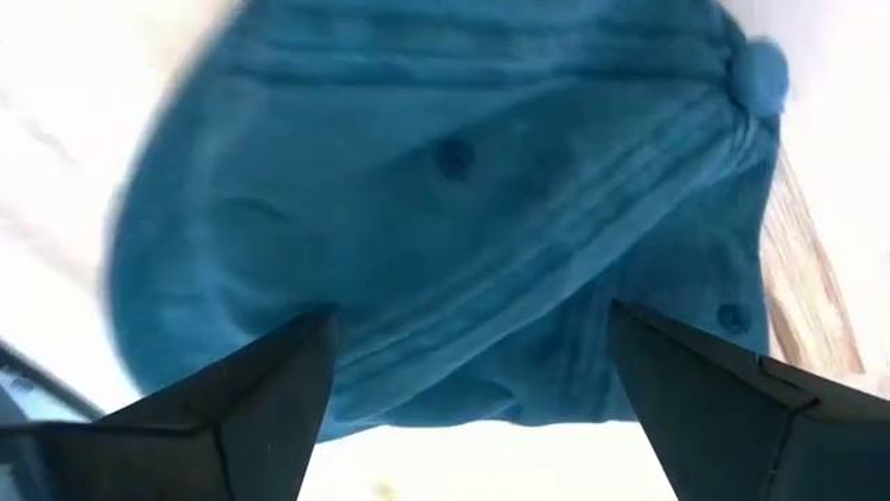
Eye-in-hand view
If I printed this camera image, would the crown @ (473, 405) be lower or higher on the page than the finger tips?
lower
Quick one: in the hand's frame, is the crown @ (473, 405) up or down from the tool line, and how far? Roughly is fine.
down: 0.03 m
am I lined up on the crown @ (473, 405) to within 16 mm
no
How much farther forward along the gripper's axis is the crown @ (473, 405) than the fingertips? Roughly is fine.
0.01 m
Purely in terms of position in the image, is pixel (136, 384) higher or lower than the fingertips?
lower
